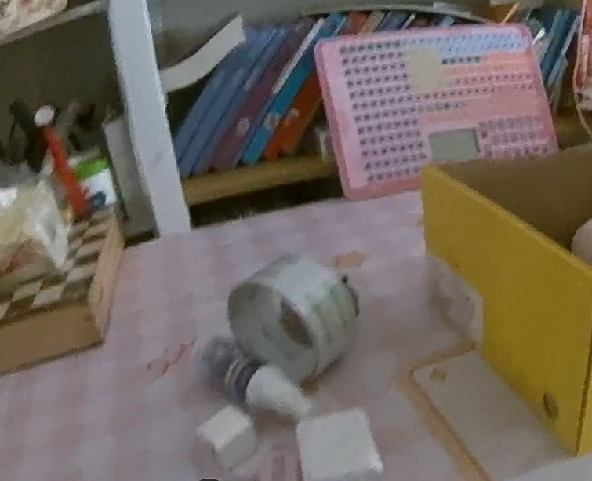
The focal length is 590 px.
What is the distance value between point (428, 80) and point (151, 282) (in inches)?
17.12

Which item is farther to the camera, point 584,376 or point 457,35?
point 457,35

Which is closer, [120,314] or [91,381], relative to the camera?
[91,381]

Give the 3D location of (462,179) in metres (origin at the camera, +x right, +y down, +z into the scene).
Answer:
(0.127, -0.050, 0.442)

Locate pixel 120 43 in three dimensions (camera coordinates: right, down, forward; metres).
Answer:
(-0.210, -0.232, 0.638)

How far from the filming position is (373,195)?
0.731 m

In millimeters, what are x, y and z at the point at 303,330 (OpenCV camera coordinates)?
(4, 58, 377)

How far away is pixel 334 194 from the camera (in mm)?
817

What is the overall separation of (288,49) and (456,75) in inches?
8.94

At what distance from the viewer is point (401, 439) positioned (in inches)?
13.24

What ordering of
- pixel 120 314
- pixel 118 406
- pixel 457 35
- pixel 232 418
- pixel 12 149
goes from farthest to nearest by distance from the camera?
pixel 12 149 > pixel 457 35 > pixel 120 314 > pixel 118 406 > pixel 232 418

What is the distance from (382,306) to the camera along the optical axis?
48.7cm

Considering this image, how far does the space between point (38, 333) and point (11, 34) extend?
1.221 ft

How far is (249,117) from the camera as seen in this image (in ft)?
2.588

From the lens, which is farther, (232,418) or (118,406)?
(118,406)

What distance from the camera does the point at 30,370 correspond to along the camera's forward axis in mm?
497

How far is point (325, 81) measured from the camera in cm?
73.3

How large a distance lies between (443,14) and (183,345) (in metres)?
0.586

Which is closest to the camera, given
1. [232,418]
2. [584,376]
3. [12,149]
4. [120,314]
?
[584,376]

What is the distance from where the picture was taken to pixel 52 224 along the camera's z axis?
57.3 centimetres

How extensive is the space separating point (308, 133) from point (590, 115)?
1.468ft

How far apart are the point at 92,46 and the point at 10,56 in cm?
14.7

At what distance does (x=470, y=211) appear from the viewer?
0.371m
